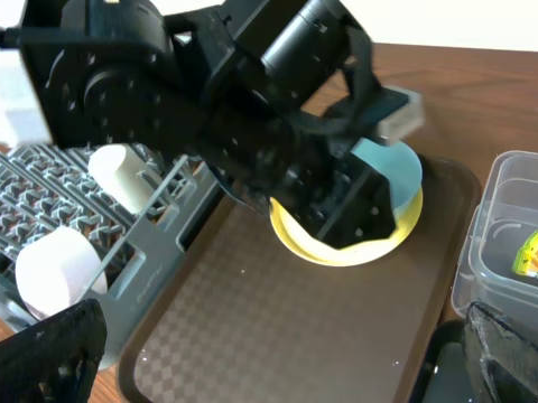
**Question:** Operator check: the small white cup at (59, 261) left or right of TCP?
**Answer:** Left.

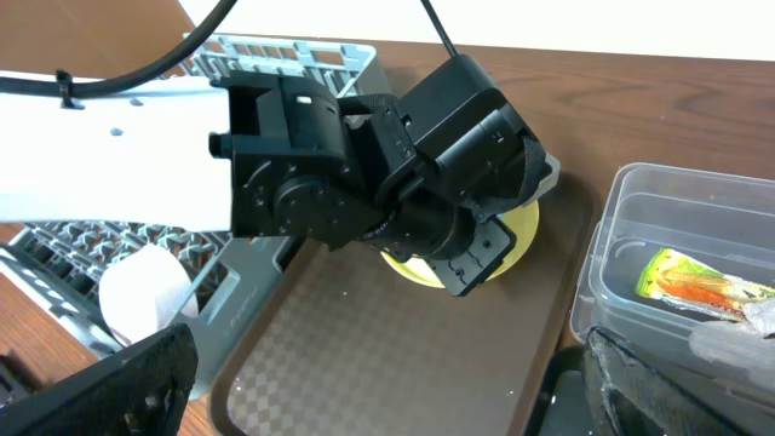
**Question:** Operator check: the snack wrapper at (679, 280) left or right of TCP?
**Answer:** Right.

